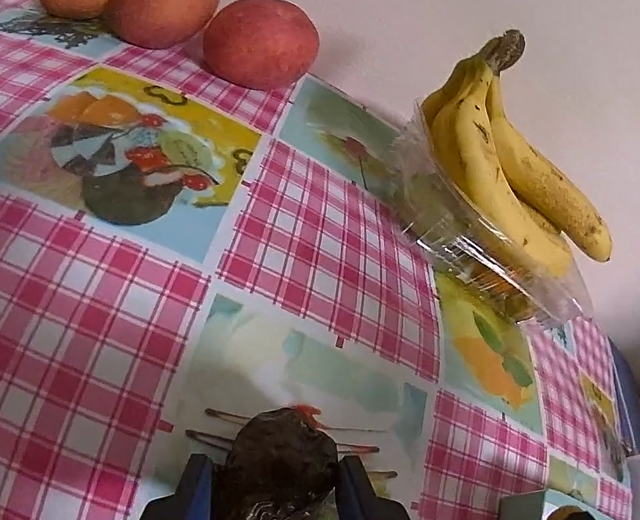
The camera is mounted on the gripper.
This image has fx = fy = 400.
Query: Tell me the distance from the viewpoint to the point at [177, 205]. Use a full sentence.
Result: The point at [177, 205] sits 16.7 cm from the camera.
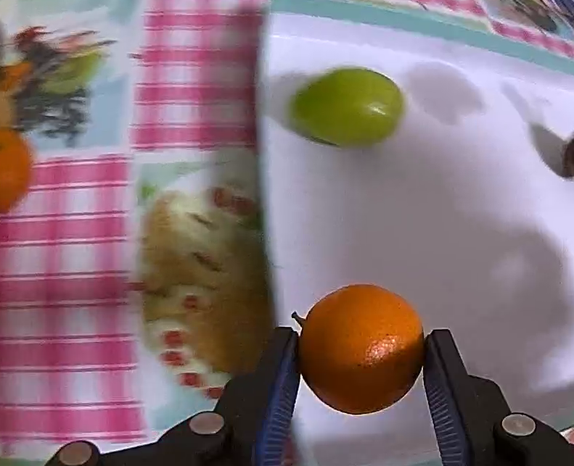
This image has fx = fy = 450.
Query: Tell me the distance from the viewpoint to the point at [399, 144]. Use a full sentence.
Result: The point at [399, 144] sits 22.3 cm from the camera.
